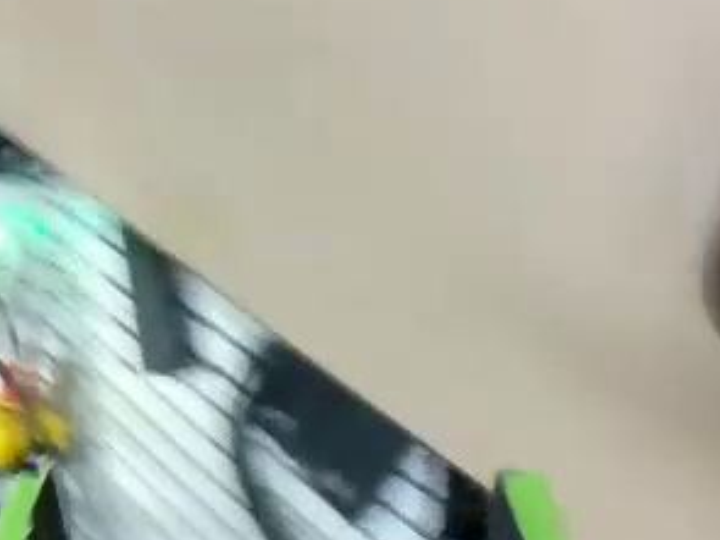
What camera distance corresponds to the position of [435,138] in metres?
0.363

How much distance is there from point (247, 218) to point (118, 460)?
0.417 metres

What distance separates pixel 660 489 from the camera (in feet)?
1.084

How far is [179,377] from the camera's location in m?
0.694

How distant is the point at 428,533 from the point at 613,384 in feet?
0.929

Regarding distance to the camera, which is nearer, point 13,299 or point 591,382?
point 591,382

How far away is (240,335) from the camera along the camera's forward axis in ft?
2.113

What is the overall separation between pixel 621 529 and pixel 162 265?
16.83 inches

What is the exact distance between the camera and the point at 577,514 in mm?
353

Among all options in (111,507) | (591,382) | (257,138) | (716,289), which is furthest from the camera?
(111,507)

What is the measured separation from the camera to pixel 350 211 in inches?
15.53

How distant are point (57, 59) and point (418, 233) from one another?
0.257 metres

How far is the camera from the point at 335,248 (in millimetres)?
403

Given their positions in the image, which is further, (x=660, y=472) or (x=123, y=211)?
(x=123, y=211)

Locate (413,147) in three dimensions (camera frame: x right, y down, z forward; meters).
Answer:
(0.023, -0.051, 0.370)

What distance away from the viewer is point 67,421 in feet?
2.618

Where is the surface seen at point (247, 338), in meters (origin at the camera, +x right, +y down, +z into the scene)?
(-0.081, 0.050, 0.638)

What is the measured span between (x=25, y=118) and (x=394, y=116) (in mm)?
268

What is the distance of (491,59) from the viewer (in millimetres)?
341

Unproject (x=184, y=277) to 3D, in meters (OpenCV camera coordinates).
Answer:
(-0.133, 0.006, 0.667)

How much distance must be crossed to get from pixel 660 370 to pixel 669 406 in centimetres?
1.5

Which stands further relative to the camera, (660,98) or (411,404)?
(411,404)

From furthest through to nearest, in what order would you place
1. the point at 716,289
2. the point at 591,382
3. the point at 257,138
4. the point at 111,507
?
the point at 111,507 > the point at 257,138 > the point at 591,382 > the point at 716,289
